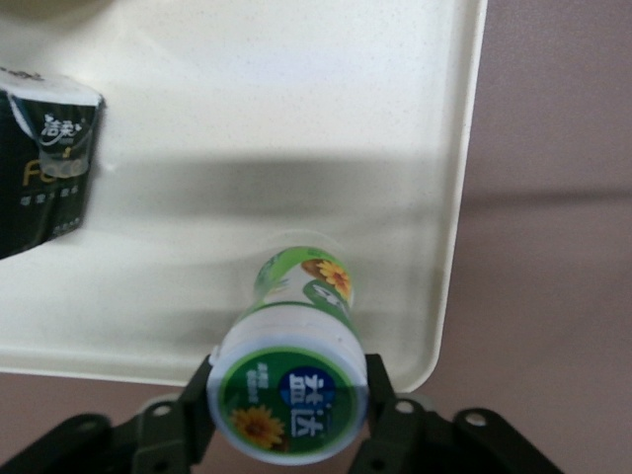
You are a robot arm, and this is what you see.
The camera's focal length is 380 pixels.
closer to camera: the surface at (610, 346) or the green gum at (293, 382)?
the green gum at (293, 382)

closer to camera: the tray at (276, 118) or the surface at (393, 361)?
the tray at (276, 118)

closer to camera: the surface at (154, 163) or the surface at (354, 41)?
the surface at (354, 41)

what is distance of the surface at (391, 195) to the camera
about 7.2 in

